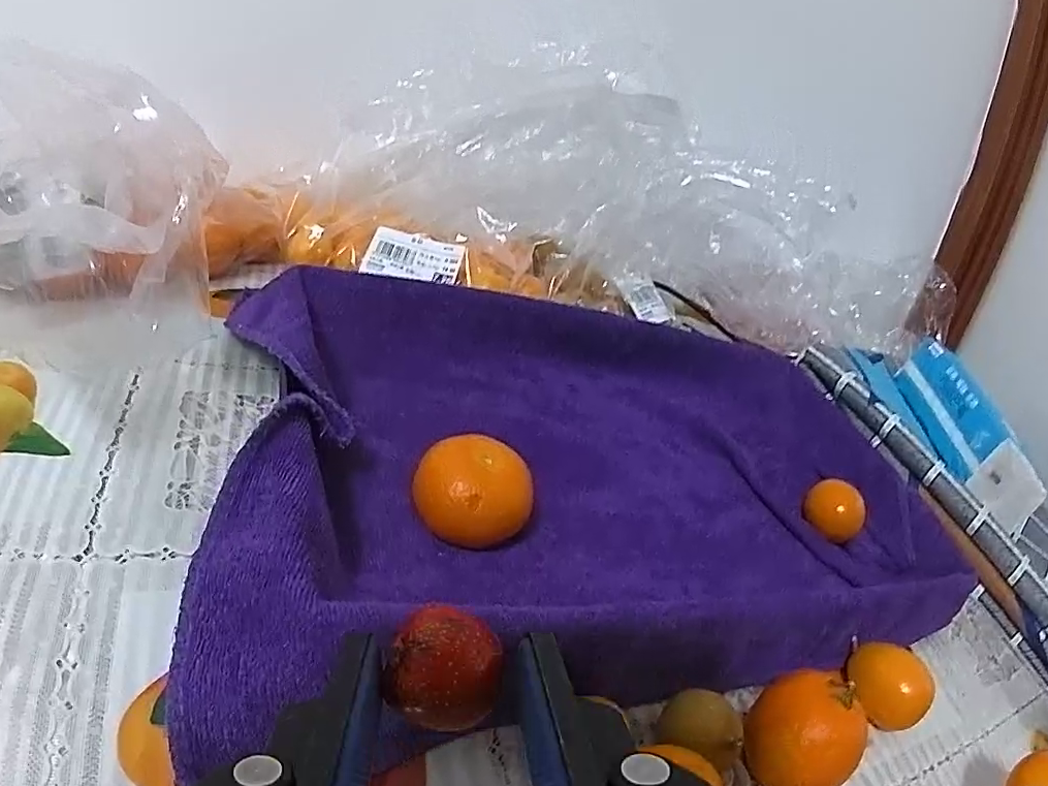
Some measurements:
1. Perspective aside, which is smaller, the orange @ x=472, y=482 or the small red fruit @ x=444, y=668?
small red fruit
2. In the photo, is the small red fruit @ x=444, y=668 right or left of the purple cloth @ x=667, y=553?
left
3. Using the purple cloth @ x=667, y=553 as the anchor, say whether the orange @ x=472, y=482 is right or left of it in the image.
left
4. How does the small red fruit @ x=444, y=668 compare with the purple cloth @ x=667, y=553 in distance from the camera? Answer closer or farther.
closer
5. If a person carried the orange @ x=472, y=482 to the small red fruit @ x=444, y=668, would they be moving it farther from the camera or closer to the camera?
closer
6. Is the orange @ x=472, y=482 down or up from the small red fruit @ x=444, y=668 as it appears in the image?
up
